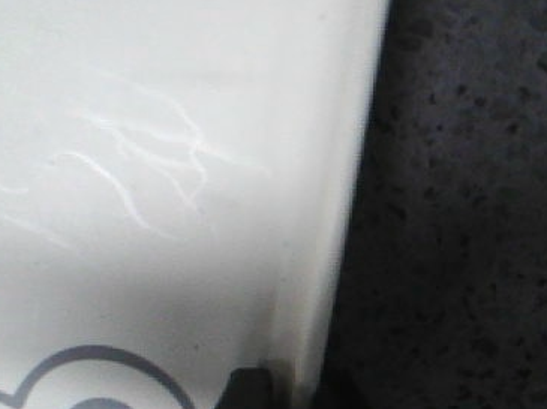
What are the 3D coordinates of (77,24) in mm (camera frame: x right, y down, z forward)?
(-30, -27, 115)

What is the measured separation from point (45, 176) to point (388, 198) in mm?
55

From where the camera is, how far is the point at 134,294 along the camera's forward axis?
0.123 metres

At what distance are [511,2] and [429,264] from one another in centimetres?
3.9

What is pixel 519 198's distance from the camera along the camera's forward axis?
10.9 centimetres

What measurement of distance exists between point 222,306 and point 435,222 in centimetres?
3.7

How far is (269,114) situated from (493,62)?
3.3cm

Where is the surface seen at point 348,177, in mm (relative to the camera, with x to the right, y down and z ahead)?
(11, -4, 113)

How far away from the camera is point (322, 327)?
0.118 meters

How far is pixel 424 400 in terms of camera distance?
119mm

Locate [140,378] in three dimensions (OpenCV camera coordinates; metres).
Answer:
(-0.023, 0.030, 0.127)

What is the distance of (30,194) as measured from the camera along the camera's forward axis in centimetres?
12.1

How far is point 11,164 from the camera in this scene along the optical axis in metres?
0.121

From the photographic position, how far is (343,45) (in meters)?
0.108

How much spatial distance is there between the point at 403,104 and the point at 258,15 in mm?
25

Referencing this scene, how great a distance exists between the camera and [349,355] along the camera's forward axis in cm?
11.9

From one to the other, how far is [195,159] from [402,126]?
32 millimetres

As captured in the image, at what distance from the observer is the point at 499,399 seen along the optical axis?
4.61 inches
